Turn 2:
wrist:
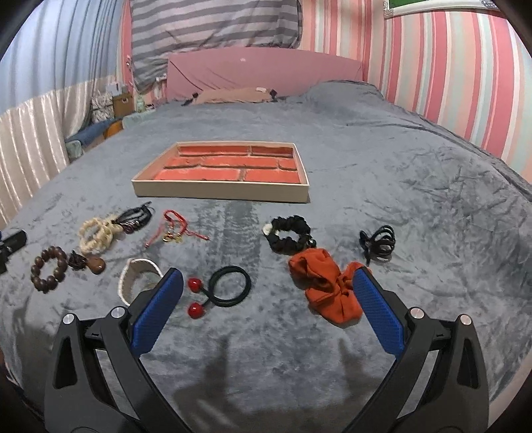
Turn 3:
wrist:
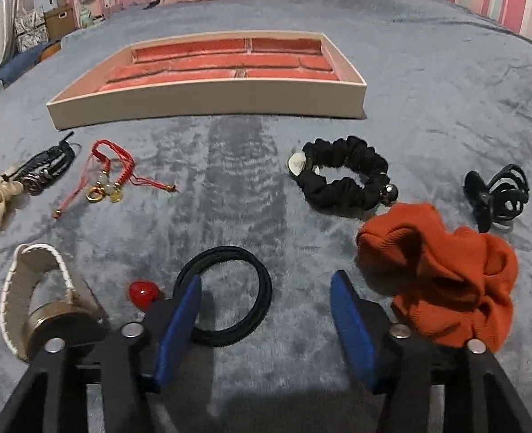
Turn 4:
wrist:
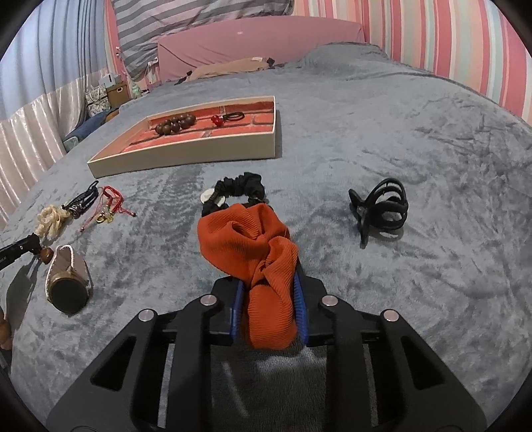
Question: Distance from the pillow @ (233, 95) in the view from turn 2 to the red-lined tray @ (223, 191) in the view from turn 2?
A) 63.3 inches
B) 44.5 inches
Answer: A

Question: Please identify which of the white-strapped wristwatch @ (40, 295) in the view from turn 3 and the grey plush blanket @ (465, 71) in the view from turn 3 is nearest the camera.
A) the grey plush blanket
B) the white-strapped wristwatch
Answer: B

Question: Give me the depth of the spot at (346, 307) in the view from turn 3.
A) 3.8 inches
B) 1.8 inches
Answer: A

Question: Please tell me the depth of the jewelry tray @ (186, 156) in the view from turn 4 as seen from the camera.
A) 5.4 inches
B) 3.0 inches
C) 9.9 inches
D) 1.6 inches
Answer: C

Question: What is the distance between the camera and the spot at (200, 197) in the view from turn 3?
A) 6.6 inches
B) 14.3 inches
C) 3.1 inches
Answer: A

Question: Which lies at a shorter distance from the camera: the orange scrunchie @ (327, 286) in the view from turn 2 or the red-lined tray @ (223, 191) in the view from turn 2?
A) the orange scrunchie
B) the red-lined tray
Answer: A

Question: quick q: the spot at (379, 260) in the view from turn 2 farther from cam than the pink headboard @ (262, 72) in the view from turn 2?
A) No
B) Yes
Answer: A

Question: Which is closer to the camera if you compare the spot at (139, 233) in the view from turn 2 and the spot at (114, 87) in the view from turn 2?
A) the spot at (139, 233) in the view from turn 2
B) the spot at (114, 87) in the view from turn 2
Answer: A

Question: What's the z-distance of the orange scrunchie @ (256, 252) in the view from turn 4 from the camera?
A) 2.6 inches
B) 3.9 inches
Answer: B

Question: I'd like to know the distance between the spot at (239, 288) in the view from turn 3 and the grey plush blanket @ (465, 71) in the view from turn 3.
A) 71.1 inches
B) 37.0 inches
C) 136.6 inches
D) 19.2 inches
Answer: D

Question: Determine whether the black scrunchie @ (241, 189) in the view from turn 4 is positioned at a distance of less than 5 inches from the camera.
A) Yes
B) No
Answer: B

